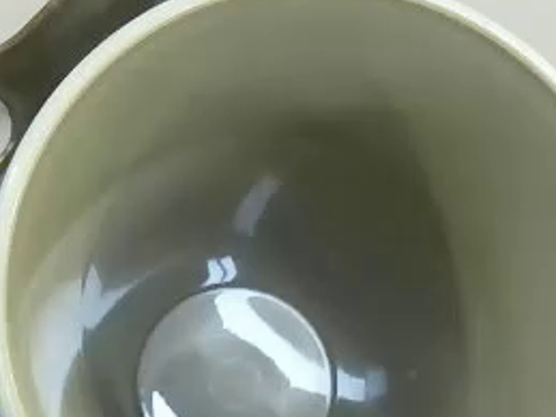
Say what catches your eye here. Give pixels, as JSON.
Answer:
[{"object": "brown cup", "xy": [323, 312]}]

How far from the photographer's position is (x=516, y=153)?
0.120 metres

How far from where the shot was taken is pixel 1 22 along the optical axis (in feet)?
0.900

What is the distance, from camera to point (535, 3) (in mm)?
283

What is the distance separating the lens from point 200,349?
0.191 m
